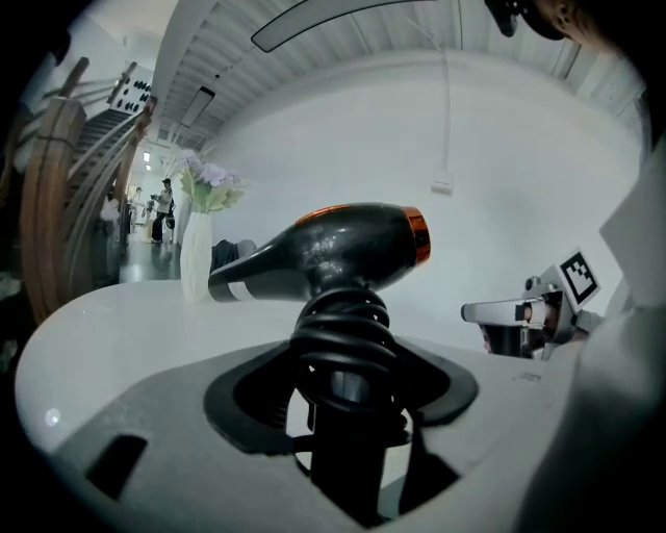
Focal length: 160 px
* **estimated depth of the spot at (330, 144) (inches):** 33
* **farther from lens, the spot at (310, 129) or the spot at (231, 184):** spot at (310, 129)
* **additional distance the spot at (245, 172) beyond the spot at (331, 146) (inches):** 18
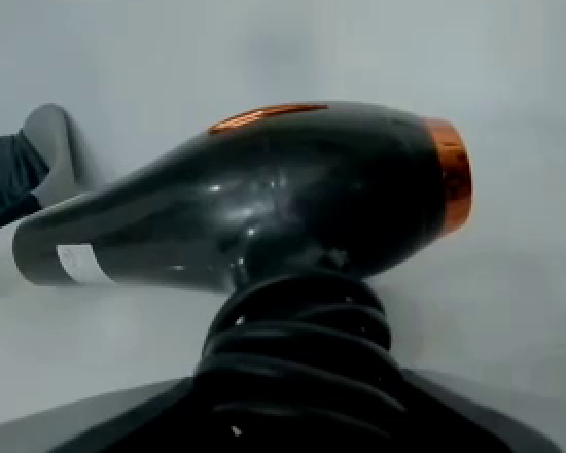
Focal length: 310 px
* **estimated depth of the spot at (285, 227) (inches):** 5
* **farther from lens, the spot at (200, 68) or the spot at (529, 46):** spot at (200, 68)
